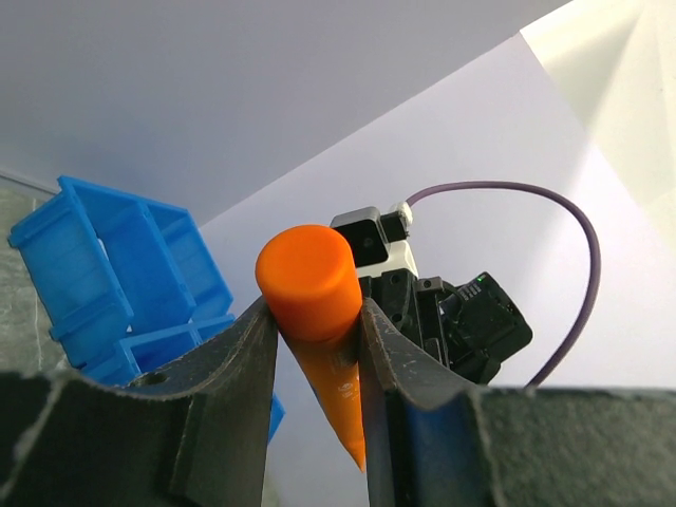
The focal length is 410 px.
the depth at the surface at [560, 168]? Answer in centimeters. Approximately 81.4 centimeters
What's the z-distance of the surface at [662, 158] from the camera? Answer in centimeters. Approximately 86.6 centimeters
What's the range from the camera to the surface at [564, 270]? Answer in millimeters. Approximately 777 millimeters
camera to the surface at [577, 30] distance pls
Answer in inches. Approximately 37.0 inches
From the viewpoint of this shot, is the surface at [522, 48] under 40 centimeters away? No
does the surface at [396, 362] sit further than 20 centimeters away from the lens No
